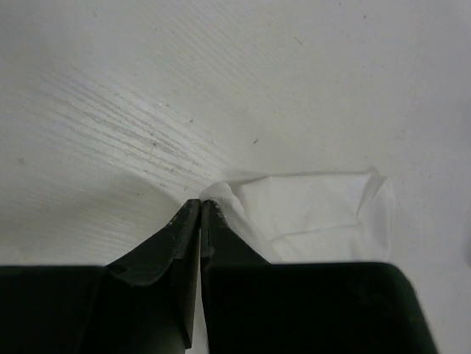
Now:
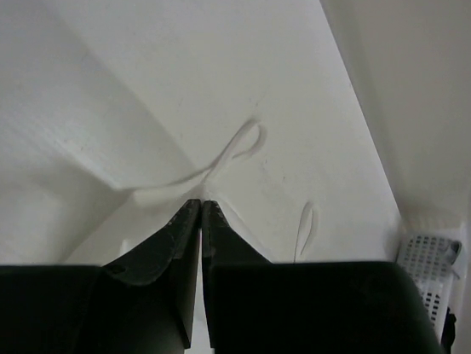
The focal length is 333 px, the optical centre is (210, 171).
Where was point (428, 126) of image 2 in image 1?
out of view
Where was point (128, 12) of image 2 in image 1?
out of view
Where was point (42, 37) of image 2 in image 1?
out of view
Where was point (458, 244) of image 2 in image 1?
out of view
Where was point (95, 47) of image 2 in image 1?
out of view
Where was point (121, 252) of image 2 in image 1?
[193, 91]
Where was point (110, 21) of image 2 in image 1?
out of view
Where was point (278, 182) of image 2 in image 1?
[357, 22]
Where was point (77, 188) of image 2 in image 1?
[129, 9]
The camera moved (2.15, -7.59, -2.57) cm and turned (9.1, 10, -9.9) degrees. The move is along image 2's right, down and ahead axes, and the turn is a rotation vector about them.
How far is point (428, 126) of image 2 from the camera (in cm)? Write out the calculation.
Same point in image 1: out of view, so can't triangulate
Estimated depth ~ 50.7 cm
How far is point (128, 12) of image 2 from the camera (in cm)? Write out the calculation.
Same point in image 1: out of view, so can't triangulate
Estimated depth ~ 21.6 cm
